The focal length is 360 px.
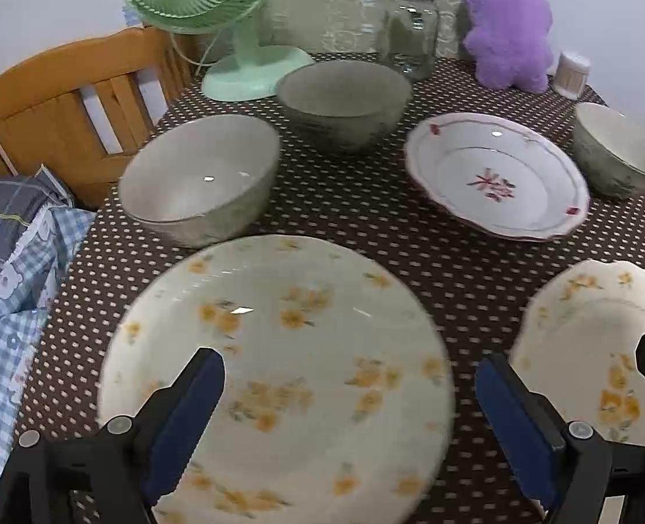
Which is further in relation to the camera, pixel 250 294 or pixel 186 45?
pixel 186 45

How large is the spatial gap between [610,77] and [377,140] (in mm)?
587

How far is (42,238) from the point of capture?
60.2 centimetres

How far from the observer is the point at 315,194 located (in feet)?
1.025

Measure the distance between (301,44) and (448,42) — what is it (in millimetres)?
248

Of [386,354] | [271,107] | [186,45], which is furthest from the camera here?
[186,45]

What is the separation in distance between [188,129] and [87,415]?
24.3cm

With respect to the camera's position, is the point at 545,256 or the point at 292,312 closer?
the point at 292,312

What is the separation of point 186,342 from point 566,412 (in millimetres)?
249

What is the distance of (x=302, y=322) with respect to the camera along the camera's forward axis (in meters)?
0.227

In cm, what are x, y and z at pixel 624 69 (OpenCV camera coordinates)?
(58.3, -37.9, 42.4)

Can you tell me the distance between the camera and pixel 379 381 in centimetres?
19.2

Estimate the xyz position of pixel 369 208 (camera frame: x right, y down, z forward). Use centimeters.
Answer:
(3.9, -4.5, 29.5)

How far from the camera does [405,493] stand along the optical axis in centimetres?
14.1

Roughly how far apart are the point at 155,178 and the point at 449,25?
19.99 inches

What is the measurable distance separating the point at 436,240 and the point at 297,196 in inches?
5.00

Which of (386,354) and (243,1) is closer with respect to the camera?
(386,354)

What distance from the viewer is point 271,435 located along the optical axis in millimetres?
188

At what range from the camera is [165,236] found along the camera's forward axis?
0.225 m

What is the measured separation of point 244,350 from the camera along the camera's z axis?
221 mm

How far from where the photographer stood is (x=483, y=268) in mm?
252

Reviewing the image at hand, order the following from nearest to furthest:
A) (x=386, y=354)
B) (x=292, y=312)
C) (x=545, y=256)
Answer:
(x=386, y=354), (x=292, y=312), (x=545, y=256)

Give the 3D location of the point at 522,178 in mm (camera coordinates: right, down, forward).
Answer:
(194, -82, 301)
